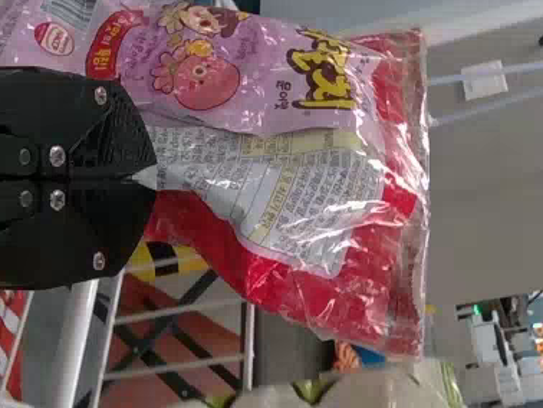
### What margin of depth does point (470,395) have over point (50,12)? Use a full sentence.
Measured from the camera, point (470,395) sits behind point (50,12) by 6.32 meters.

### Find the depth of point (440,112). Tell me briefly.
Point (440,112) has a depth from the camera of 1.52 meters.

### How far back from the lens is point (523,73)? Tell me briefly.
Measured from the camera, point (523,73) is 1.48 meters away.

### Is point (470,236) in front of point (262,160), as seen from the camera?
No.

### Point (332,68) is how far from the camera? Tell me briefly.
Judging by eye, point (332,68) is 0.19 meters from the camera.

